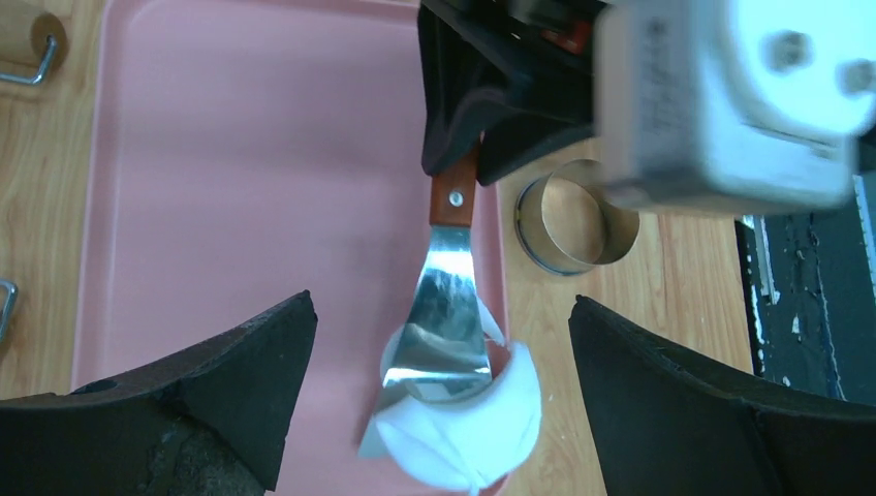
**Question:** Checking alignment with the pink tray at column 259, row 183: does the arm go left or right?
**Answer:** left

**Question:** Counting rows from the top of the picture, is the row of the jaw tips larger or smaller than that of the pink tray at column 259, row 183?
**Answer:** larger

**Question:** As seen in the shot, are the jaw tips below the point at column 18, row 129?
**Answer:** yes

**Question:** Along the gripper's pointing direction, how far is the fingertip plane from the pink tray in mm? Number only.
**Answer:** 110

